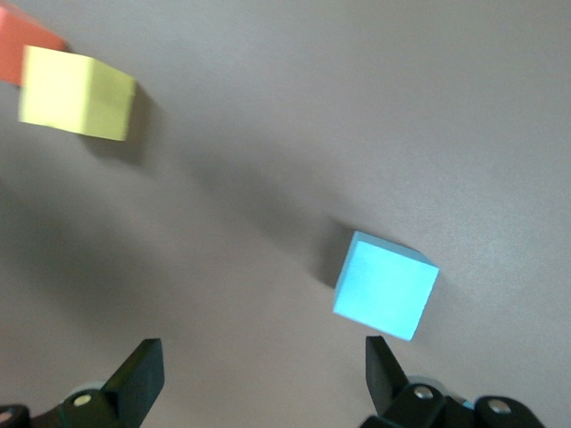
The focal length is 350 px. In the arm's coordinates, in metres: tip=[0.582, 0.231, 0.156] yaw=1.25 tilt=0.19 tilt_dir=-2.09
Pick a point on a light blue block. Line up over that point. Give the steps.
Light blue block: pixel (385, 283)
Going straight down, the gripper lands at: (306, 266)
Error right in the picture ≈ 0.066 m
Error up in the picture ≈ 0.002 m
Picture right, in the arm's axes = (cos(yaw), sin(yaw)) = (cos(1.25), sin(1.25)) = (0.315, 0.949)
Picture up, in the arm's axes = (-sin(yaw), cos(yaw)) = (-0.949, 0.315)
Move = error right * picture right + error up * picture up = 0.066 * (0.315, 0.949) + 0.002 * (-0.949, 0.315) = (0.019, 0.063) m
Goal = tip + move = (0.582, 0.231) + (0.019, 0.063) = (0.601, 0.294) m
Length of the move = sqrt(0.019^2 + 0.063^2) = 0.066 m
Lined up before moving (within 0.02 m)? 0.066 >= 0.02, so no
